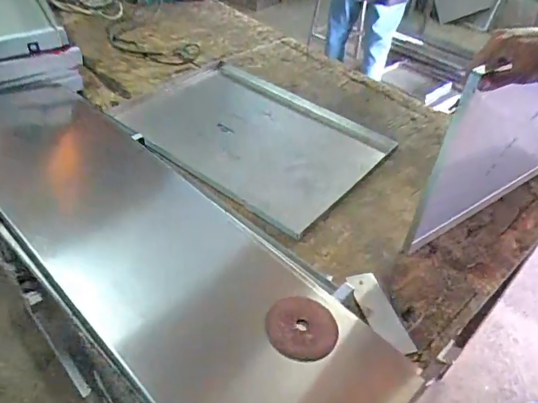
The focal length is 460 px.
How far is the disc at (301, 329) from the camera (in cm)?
57.2
